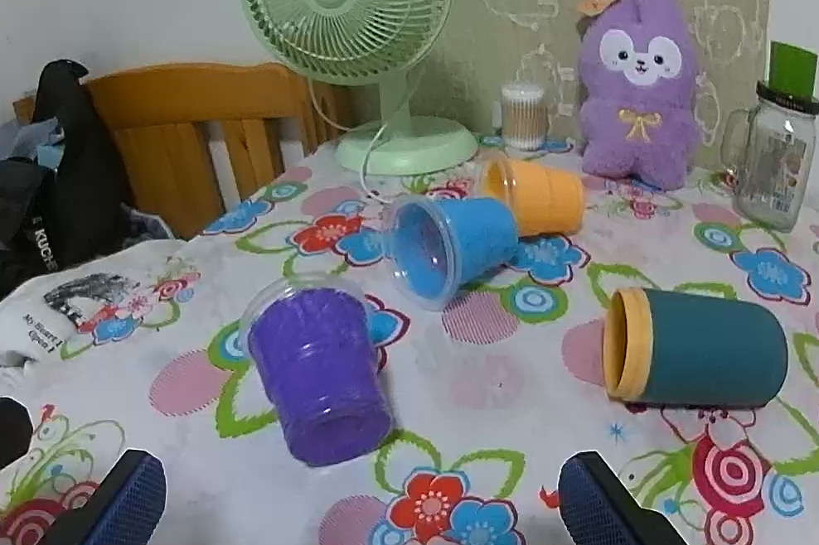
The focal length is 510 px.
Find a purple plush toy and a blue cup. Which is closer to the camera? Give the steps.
Purple plush toy: at (638, 52), depth ≈ 42.7 cm
Blue cup: at (449, 262), depth ≈ 32.2 cm
Depths: 32.2 < 42.7
Answer: blue cup
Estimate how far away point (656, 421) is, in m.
0.250
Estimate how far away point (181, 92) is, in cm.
78.7
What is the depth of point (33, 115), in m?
0.955
